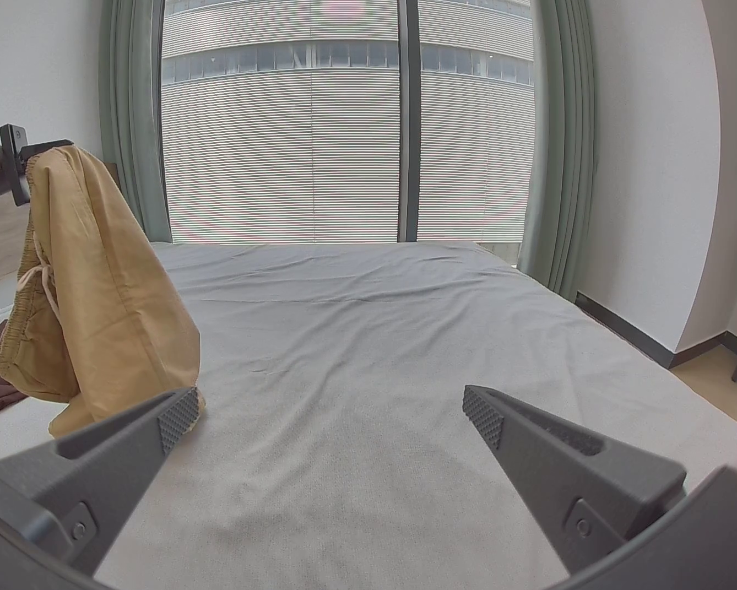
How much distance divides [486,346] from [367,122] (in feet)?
4.253

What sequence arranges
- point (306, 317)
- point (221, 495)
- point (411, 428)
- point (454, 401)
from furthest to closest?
point (306, 317), point (454, 401), point (411, 428), point (221, 495)

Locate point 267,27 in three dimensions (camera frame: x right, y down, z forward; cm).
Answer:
(-50.8, -142.9, 105.8)

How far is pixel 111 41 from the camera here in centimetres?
74.9

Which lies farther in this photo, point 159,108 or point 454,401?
point 159,108

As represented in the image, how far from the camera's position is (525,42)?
1159 mm

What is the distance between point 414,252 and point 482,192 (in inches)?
23.38

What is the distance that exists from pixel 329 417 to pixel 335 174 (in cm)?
132.5

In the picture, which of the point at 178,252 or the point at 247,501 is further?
the point at 178,252

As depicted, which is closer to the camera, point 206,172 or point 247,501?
point 247,501

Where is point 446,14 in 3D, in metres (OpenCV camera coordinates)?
(0.492, -1.477, 1.079)

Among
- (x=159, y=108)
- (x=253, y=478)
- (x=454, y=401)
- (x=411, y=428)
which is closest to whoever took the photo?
(x=253, y=478)

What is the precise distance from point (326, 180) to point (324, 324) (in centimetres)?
102.5

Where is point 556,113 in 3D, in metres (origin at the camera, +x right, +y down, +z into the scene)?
(1.051, -0.915, 1.207)

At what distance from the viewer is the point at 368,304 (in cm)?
82.5

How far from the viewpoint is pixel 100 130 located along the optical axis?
0.977 m

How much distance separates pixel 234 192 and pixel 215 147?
0.925 ft

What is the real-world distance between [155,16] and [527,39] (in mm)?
2213

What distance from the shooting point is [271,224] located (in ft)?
4.946

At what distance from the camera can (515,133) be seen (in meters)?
1.372

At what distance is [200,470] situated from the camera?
33.4 cm

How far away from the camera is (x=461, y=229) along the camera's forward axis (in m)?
1.559

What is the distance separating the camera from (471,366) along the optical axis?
1.902 ft
